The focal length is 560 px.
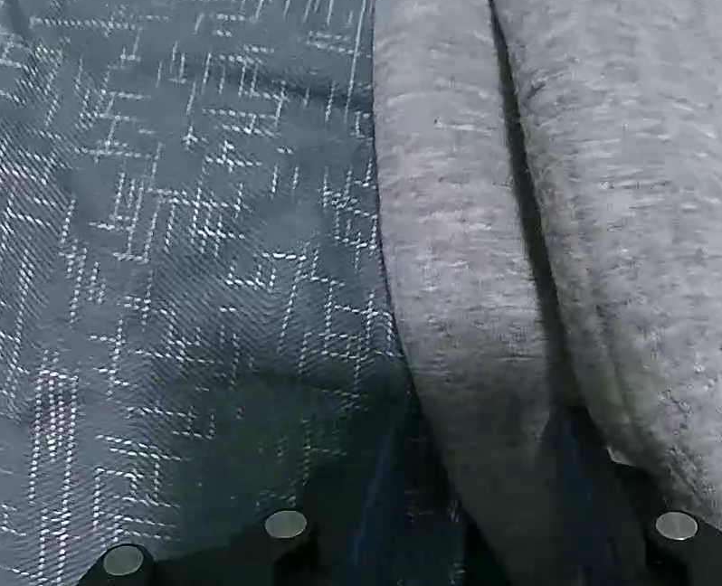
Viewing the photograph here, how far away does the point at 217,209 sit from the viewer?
125mm

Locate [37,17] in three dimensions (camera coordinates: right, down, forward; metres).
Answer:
(-0.095, -0.073, 0.123)

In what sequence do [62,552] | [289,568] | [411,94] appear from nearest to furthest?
[289,568]
[62,552]
[411,94]

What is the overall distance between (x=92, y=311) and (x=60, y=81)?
60 millimetres

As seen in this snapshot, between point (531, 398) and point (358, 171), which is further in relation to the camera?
point (358, 171)

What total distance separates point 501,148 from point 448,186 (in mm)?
17

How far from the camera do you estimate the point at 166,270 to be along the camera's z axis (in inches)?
4.73

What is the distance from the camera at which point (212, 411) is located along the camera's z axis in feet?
0.379

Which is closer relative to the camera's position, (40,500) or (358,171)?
(40,500)

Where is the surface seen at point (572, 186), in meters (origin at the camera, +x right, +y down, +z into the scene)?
(0.043, -0.022, 0.108)

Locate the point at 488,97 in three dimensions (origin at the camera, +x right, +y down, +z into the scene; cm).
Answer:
(2.9, -4.7, 12.6)

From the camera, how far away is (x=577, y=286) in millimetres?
106

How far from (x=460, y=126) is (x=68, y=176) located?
0.095 meters

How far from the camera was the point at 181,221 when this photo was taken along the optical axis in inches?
4.84

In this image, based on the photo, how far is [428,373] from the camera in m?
0.115

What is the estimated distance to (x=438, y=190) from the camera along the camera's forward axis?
120mm

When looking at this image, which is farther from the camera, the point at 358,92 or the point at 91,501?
the point at 358,92

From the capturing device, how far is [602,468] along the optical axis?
0.089 m

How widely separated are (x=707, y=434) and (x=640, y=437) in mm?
15

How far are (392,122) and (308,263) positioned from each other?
0.124 feet

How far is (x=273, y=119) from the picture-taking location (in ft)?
0.433

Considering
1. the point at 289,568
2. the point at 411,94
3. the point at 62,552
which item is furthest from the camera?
the point at 411,94
